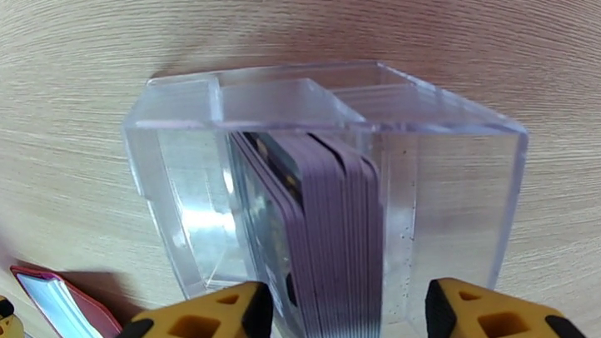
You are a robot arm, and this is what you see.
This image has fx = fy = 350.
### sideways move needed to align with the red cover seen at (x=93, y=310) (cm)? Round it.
left: 17

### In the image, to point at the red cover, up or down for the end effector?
down

